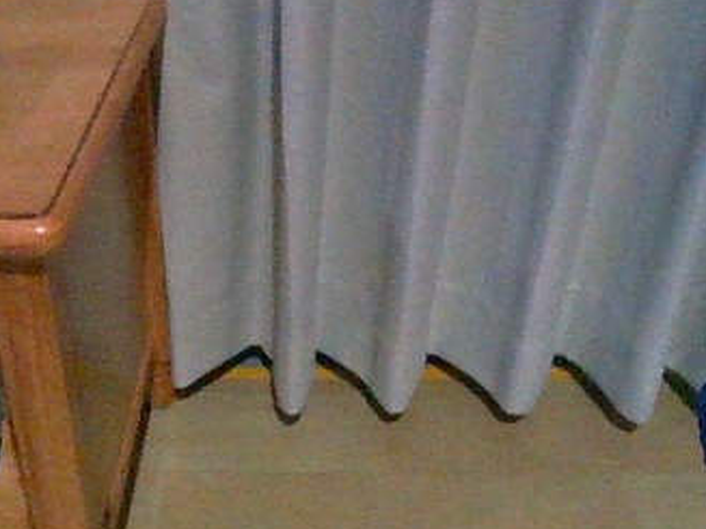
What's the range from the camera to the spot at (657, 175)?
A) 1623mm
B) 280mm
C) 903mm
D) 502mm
C
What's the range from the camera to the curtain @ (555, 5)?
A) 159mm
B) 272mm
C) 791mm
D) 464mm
C
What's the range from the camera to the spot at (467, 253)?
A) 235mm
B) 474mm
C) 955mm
C
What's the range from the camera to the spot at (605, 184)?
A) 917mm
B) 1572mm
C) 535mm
A
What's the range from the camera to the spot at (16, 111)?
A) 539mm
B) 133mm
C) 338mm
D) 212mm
A
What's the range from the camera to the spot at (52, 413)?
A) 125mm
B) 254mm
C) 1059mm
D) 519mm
D
